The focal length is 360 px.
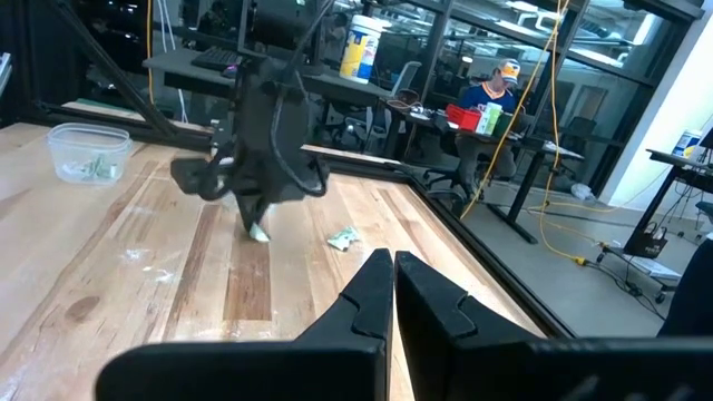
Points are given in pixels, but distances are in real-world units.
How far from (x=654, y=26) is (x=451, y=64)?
226.1 cm

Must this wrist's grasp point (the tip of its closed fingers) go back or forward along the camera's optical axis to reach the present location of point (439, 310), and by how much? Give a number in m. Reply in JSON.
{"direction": "back", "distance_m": 0.042}

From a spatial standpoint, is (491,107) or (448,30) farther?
(448,30)

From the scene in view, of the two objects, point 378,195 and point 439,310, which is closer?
point 439,310

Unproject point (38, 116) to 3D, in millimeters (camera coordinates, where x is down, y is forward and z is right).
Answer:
(-141, 591, -535)

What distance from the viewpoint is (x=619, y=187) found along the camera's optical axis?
4.056 m

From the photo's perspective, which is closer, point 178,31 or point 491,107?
point 491,107

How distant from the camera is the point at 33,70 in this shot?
1.875 feet

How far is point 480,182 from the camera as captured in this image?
9.861 ft

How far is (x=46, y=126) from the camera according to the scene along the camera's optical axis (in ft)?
1.953

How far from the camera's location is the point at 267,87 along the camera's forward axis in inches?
11.92

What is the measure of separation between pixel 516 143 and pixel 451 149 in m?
0.525

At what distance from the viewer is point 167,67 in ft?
3.925

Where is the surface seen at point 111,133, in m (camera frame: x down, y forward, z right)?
(-0.098, 0.506, -0.354)

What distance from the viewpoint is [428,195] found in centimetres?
72.8

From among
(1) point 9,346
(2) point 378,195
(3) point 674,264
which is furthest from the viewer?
(3) point 674,264

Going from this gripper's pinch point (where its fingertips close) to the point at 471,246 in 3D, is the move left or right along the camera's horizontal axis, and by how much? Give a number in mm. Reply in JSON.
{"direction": "right", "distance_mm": 162}

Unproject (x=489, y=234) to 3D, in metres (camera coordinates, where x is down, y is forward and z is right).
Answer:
(0.250, 2.790, 0.980)

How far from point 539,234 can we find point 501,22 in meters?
2.011

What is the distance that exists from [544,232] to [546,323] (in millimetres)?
2988

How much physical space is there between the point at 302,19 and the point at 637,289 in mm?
3073

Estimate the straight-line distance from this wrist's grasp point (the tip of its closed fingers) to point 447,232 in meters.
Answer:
0.514

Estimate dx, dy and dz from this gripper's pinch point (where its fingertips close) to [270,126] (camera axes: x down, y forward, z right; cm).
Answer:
(-8.5, 21.0, -9.2)

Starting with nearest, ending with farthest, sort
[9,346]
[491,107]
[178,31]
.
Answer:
[9,346], [491,107], [178,31]

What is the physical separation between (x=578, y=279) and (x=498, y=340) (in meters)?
2.876

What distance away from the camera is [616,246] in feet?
9.928

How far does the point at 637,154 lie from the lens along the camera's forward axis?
12.812ft
